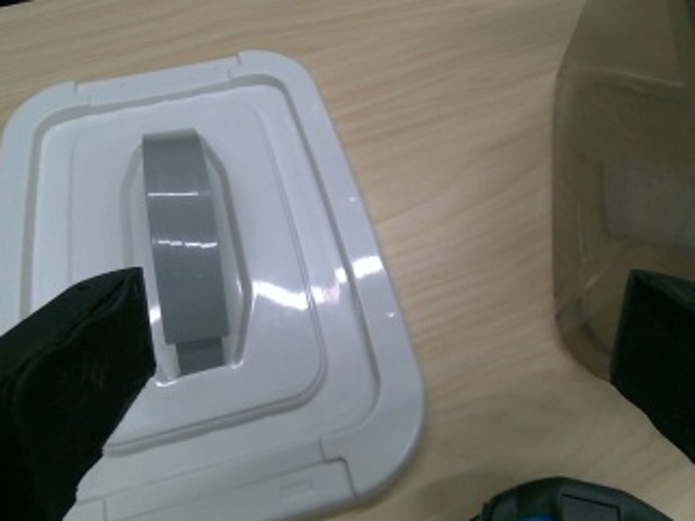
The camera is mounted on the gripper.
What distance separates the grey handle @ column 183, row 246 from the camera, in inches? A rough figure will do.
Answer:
7 in
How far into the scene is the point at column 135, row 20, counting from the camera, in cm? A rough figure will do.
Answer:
30 cm
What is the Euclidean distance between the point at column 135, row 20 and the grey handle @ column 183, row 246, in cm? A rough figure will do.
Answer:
21 cm
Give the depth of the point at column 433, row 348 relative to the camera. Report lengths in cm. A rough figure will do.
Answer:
20 cm
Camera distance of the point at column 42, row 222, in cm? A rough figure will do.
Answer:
22 cm
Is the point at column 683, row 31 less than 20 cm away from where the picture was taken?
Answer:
yes
